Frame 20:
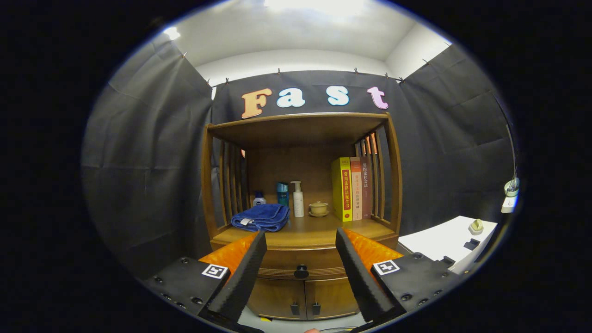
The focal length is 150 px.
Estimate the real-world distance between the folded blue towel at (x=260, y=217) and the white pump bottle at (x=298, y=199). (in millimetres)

232 mm

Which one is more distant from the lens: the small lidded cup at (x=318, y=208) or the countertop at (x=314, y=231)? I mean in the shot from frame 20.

the small lidded cup

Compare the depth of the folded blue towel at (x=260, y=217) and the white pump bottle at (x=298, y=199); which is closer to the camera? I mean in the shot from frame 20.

the folded blue towel

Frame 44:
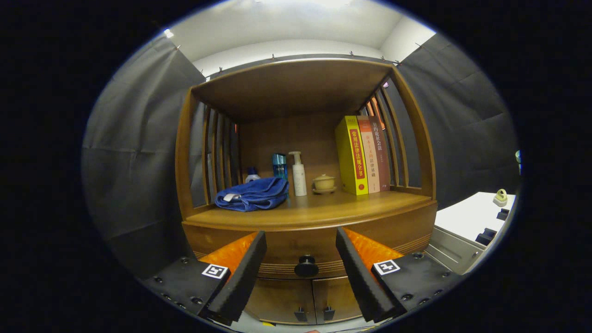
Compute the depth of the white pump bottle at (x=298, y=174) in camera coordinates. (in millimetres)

572 mm

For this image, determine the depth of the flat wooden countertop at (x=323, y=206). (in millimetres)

361 mm

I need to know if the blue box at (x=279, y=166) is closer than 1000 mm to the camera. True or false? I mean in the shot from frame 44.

true

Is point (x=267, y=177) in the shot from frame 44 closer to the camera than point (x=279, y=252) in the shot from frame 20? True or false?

false

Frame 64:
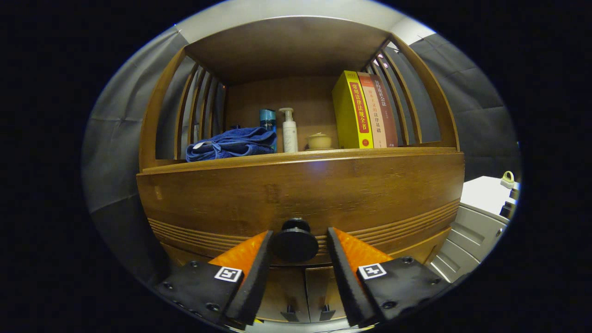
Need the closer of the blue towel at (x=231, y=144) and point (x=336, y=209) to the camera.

point (x=336, y=209)

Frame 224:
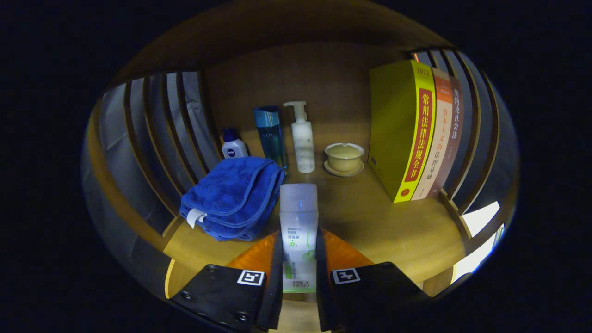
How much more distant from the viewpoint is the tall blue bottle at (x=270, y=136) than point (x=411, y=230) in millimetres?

121 mm

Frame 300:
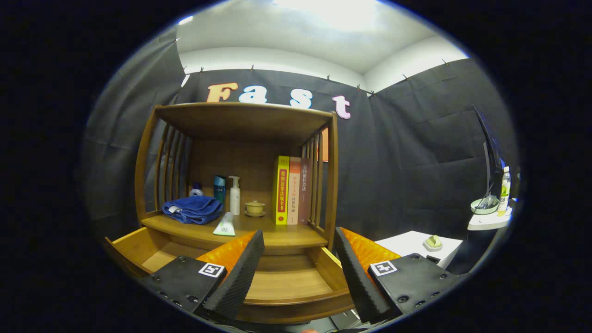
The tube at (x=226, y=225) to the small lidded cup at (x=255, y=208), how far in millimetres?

196 mm

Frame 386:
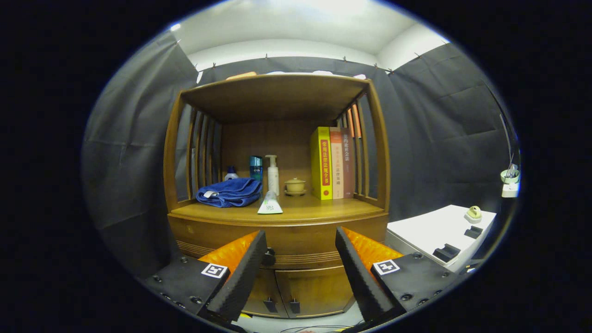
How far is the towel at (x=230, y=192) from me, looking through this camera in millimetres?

396 mm

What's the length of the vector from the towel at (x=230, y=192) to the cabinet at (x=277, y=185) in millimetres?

234 mm

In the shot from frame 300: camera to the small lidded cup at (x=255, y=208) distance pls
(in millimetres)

578 mm

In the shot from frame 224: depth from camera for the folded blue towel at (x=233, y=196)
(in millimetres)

207 mm

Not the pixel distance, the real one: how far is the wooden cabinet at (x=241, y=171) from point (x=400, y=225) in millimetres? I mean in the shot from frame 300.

1329 mm

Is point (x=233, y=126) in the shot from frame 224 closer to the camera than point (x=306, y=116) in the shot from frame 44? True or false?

true

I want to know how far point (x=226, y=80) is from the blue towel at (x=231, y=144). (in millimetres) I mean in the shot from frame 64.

459 mm

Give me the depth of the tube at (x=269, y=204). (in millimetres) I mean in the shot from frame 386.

368 mm

